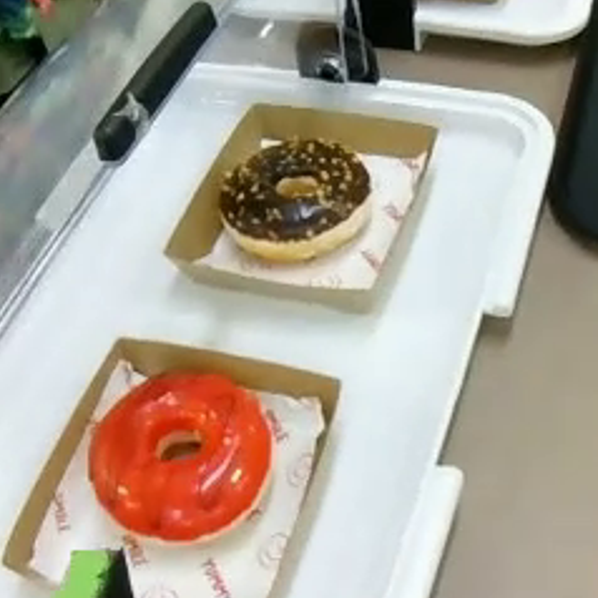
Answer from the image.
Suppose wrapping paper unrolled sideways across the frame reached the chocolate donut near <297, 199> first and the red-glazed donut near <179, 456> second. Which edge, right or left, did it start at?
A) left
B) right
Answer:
B
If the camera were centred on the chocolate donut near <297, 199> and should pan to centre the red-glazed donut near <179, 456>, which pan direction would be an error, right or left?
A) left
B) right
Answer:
B
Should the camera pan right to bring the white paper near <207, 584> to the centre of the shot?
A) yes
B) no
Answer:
B
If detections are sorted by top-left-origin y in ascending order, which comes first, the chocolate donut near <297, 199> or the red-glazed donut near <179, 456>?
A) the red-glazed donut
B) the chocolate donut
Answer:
B
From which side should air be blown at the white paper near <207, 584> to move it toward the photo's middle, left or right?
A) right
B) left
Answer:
B
